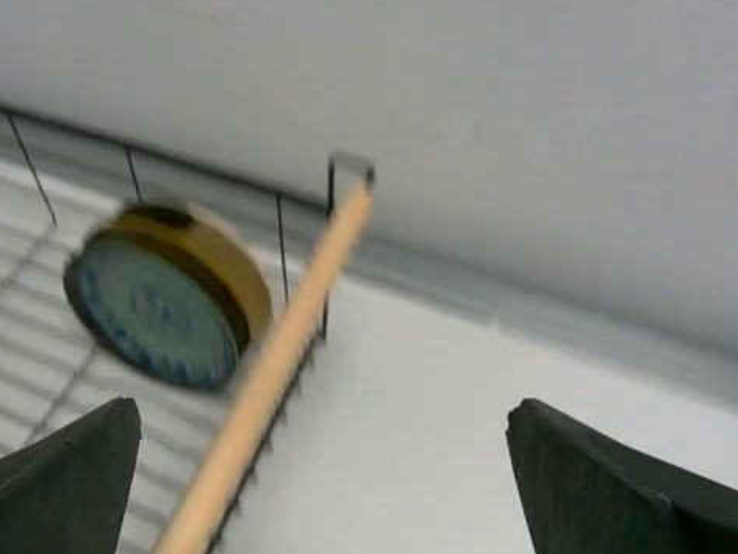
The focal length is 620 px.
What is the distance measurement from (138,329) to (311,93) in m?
0.252

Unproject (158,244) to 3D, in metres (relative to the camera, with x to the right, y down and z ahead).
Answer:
(-0.149, -0.023, 0.430)

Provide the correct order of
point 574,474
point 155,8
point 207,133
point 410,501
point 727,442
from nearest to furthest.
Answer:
point 574,474
point 410,501
point 727,442
point 155,8
point 207,133

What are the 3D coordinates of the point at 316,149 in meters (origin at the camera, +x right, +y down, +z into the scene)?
(-0.050, -0.120, 0.592)

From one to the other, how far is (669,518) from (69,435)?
0.330ft

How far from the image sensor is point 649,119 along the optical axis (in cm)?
46.0

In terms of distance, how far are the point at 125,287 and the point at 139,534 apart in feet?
0.608

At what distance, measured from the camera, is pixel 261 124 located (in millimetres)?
594

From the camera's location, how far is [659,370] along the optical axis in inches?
21.84

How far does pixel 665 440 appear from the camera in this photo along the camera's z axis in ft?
1.650

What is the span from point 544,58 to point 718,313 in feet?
0.917

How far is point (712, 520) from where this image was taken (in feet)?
0.245

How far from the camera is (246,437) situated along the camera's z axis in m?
0.288

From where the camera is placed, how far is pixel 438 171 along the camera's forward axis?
558 mm

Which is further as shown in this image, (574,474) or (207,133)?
(207,133)

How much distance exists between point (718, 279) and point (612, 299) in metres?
0.088

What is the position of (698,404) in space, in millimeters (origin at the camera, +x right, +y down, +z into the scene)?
(279, 108, 527)

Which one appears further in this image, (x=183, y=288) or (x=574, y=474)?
(x=183, y=288)

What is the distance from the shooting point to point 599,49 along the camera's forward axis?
0.438 meters

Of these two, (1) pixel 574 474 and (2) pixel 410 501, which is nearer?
(1) pixel 574 474

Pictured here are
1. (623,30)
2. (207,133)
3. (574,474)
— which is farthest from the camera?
(207,133)

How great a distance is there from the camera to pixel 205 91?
0.592m

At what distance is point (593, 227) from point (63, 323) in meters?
0.476
